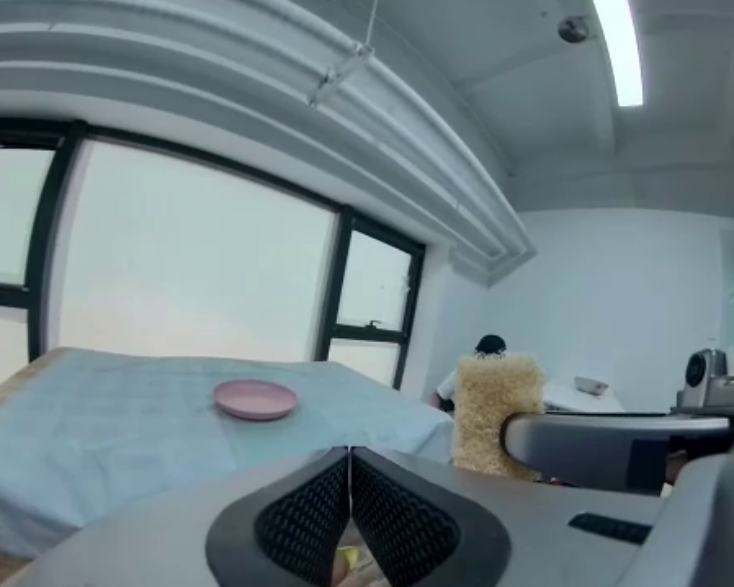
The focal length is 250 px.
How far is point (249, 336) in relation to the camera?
139.2 centimetres

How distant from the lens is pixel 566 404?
126.3 centimetres

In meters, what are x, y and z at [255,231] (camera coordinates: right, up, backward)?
(-0.667, 0.389, -1.406)

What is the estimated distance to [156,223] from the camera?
1.034m

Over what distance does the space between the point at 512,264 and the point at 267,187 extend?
2566mm

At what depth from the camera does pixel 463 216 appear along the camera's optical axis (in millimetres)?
2057

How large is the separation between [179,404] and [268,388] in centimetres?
28.4

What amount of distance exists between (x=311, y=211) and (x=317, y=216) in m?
0.059

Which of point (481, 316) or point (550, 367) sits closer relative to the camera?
point (550, 367)

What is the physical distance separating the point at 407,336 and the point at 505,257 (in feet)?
5.067

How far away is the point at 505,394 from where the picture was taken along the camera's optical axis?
111 mm

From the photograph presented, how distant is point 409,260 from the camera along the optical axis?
228.5 cm

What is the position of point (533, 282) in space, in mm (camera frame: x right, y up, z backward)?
(1785, 156, -2407)

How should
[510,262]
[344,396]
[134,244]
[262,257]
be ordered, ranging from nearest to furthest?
[344,396]
[134,244]
[262,257]
[510,262]

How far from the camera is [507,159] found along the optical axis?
266.1 cm

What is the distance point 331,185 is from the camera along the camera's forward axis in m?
1.468

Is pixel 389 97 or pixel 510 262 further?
pixel 510 262

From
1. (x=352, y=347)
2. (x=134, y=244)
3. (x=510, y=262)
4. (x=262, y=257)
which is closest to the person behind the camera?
(x=134, y=244)

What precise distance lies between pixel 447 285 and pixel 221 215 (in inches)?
70.90

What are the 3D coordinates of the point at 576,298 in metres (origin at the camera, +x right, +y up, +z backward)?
(2.065, 0.002, -2.060)

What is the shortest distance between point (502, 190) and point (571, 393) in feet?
7.319

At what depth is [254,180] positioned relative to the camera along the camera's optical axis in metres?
1.364

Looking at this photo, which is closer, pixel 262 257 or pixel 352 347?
pixel 262 257
